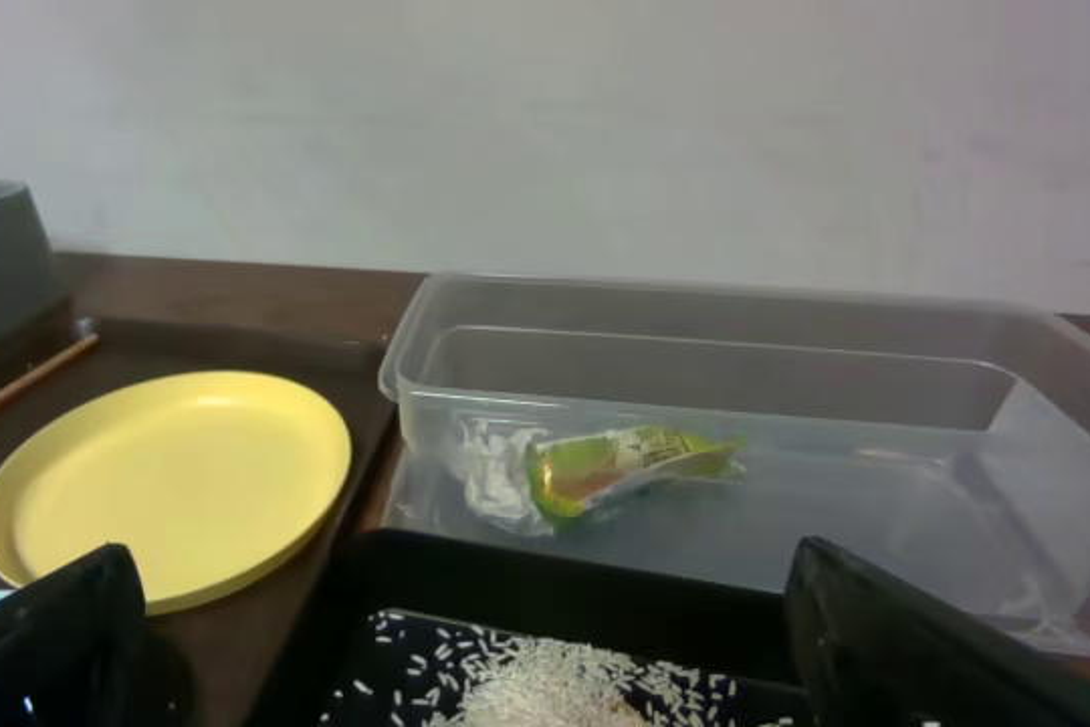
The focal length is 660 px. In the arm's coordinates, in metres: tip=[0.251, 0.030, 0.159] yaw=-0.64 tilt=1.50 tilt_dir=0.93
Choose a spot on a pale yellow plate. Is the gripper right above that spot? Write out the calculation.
Pale yellow plate: at (188, 471)
Where the gripper would land: below the picture
Offset right in the picture ≈ -0.151 m
Offset up in the picture ≈ 0.224 m
Picture right, in the arm's axes = (cos(yaw), sin(yaw)) = (cos(-0.64), sin(-0.64)) = (0.802, -0.597)
Picture up, in the arm's axes = (-sin(yaw), cos(yaw)) = (0.597, 0.802)
Move = offset right * picture right + offset up * picture up = -0.151 * (0.802, -0.597) + 0.224 * (0.597, 0.802) = (0.013, 0.270) m
Goal = tip + move = (0.251, 0.030) + (0.013, 0.270) = (0.264, 0.300) m
Distance to move = sqrt(0.013^2 + 0.270^2) = 0.270 m
Lined up (within 0.02 m)? 0.270 >= 0.02, so no
